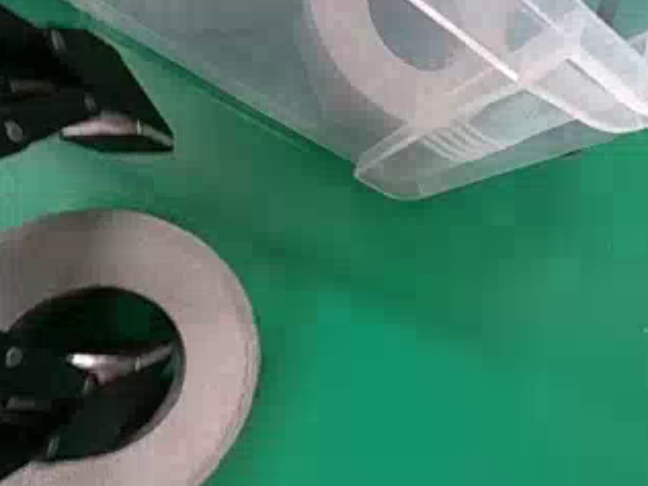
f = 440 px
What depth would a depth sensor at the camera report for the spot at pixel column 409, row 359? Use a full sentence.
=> Relative to the camera, the spot at pixel column 409, row 359 sits at a depth of 22.7 centimeters.
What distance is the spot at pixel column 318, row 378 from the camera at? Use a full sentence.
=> Looking through the camera, the spot at pixel column 318, row 378 is about 21.0 centimeters away.
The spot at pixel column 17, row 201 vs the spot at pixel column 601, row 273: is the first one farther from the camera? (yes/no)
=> no
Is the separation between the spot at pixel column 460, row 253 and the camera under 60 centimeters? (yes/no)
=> yes
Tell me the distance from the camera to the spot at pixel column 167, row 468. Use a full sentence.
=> The spot at pixel column 167, row 468 is at a depth of 14.2 centimeters.
